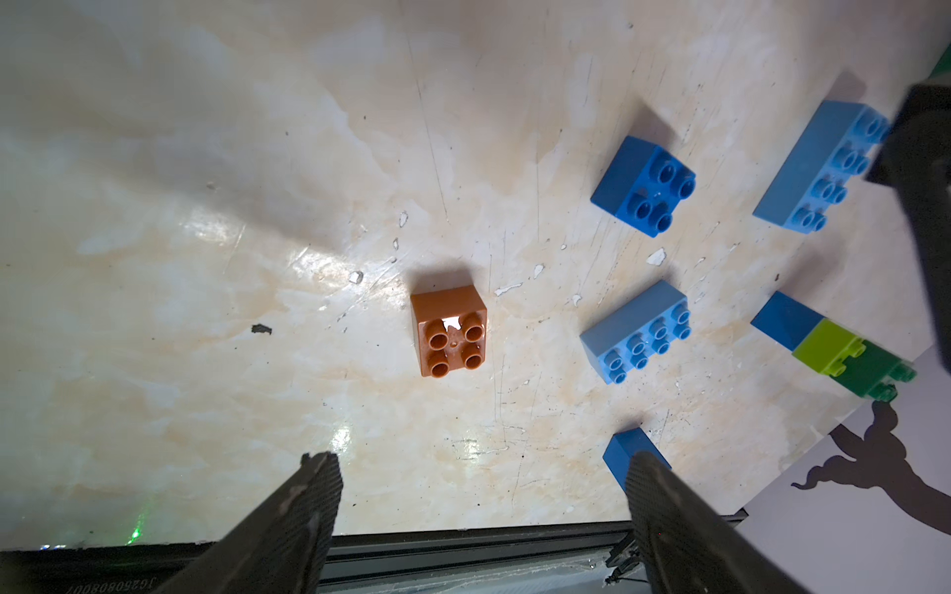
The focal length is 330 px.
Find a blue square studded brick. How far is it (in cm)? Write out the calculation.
Location: (645, 184)
Opposite edges: (609, 165), (677, 204)
Apparent size = sqrt((677 - 609)^2 + (204 - 165)^2) = 78 px
Actual size: about 3.5 cm
Distance from the camera = focal length * actual size / apparent size = 330 * 3.5 / 78 = 14.8 cm
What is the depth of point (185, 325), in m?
0.126
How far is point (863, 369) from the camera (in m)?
0.217
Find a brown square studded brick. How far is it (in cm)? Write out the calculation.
Location: (450, 318)
Opposite edges: (445, 290), (458, 368)
Apparent size = sqrt((458 - 445)^2 + (368 - 290)^2) = 79 px
Actual size: about 3.5 cm
Distance from the camera = focal length * actual size / apparent size = 330 * 3.5 / 79 = 14.6 cm
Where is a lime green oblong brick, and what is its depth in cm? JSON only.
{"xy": [830, 343], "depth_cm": 22.3}
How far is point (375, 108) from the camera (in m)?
0.112
